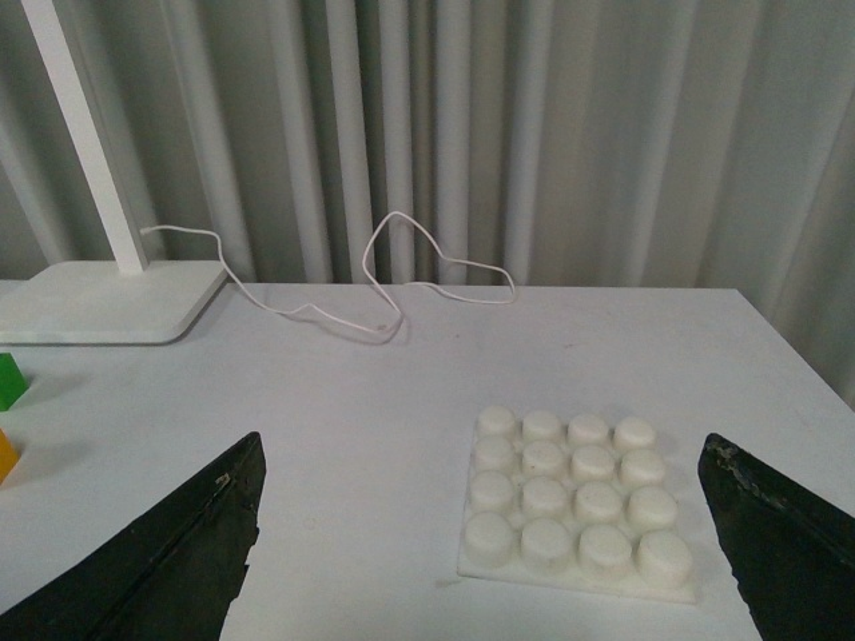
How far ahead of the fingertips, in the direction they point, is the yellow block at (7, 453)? Around 190 millimeters.
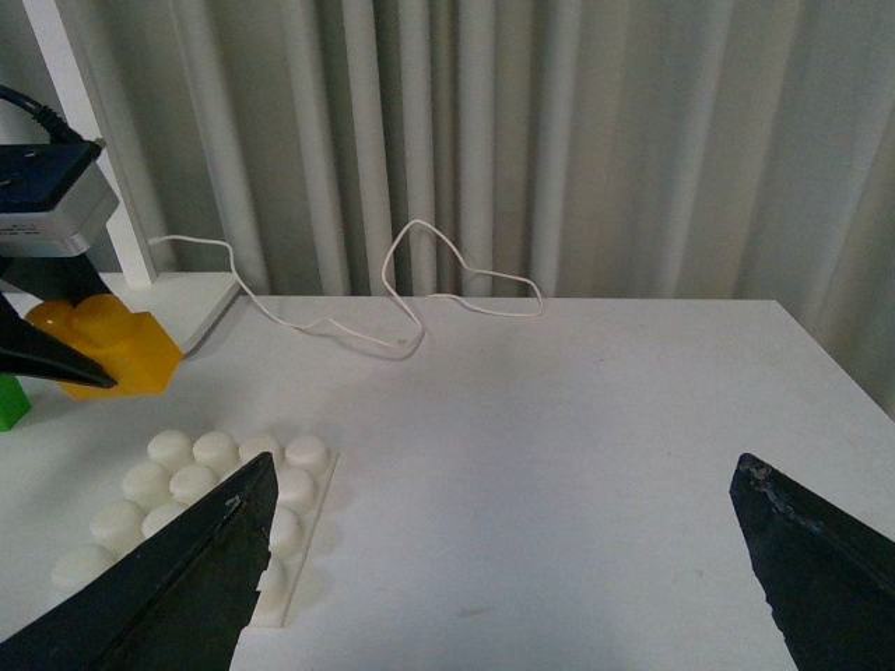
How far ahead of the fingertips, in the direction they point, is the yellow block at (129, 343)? Around 157 millimeters.
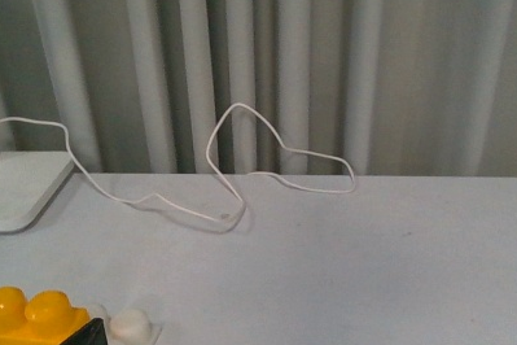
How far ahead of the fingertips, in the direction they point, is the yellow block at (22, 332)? Around 151 millimeters.
